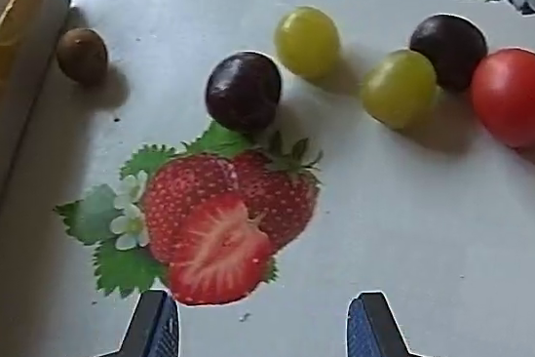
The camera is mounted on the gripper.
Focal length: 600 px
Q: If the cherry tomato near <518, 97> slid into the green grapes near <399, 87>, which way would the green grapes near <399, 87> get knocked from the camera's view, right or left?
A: left
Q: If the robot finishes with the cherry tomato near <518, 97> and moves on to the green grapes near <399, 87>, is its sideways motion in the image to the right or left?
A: left
